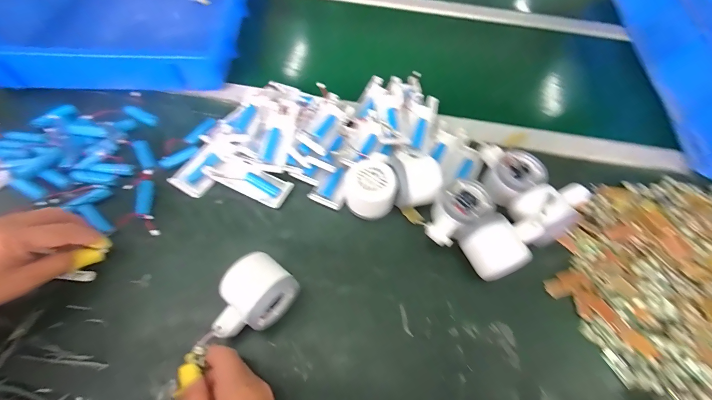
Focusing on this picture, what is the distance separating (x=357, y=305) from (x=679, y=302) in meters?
0.344

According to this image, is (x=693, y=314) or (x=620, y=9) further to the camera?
(x=620, y=9)

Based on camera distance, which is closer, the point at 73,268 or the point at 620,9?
the point at 73,268

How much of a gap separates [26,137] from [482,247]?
59.7 centimetres

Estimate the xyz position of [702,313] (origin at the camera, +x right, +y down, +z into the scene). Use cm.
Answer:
(36.3, 11.8, 32.7)

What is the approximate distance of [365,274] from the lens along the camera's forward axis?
1.177 feet

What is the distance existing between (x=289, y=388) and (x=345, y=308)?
9.1 cm

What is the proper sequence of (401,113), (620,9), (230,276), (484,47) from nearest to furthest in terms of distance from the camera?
(230,276) < (401,113) < (620,9) < (484,47)

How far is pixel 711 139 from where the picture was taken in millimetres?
447

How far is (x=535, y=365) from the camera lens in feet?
1.050

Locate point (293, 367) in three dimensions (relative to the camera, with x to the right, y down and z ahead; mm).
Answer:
(-62, 165, 308)

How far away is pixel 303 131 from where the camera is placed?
40.5 centimetres

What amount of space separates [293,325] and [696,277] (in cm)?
44.3

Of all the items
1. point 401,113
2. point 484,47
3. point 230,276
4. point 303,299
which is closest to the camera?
point 230,276

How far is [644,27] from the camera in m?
0.587

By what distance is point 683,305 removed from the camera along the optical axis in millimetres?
333

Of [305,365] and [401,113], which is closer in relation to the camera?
[305,365]

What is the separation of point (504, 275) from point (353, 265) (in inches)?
6.79

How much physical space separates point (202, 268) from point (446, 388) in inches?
11.43

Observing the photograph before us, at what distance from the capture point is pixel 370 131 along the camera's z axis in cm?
43.7

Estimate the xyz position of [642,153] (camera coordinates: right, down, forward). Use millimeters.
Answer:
(422, -69, 461)

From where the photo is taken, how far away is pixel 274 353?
1.027 ft

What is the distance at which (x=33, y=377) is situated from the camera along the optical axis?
0.292 meters
